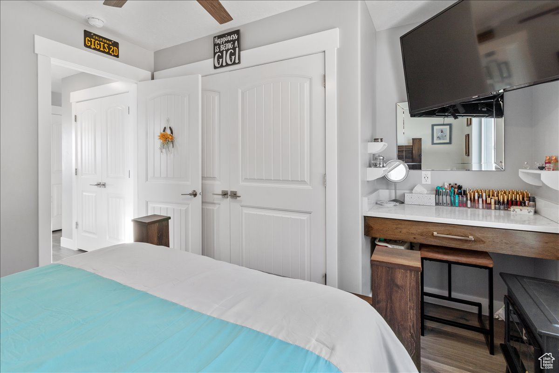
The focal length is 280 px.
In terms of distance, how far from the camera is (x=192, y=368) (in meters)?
0.62

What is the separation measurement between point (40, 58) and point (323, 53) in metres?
2.20

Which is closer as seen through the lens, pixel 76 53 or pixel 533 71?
pixel 533 71

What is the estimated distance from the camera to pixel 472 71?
1.58m

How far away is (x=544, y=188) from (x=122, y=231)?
3.99 metres

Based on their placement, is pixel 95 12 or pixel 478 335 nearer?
pixel 478 335

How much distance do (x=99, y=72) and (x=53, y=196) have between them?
11.4 feet

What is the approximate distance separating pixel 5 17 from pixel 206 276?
2.45m

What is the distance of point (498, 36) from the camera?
54.4 inches

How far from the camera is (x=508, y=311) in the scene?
1.42 meters

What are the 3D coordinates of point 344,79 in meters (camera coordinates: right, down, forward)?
(0.49, -0.80, 2.07)

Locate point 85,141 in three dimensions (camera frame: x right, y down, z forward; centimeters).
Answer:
(-263, -61, 375)

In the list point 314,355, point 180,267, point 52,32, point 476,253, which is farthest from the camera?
point 52,32

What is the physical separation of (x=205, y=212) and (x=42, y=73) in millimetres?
1699

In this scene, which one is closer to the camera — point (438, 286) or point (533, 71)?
point (533, 71)

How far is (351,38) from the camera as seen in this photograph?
202cm

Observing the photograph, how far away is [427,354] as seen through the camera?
5.70ft

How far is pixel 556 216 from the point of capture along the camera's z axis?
1.65m

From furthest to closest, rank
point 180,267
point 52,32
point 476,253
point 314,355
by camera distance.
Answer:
1. point 52,32
2. point 476,253
3. point 180,267
4. point 314,355

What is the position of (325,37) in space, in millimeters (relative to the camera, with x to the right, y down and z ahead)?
(348, -1124, 2096)

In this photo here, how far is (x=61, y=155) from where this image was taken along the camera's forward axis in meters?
4.76

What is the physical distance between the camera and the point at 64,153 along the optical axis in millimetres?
4008

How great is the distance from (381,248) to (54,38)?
2.94 metres
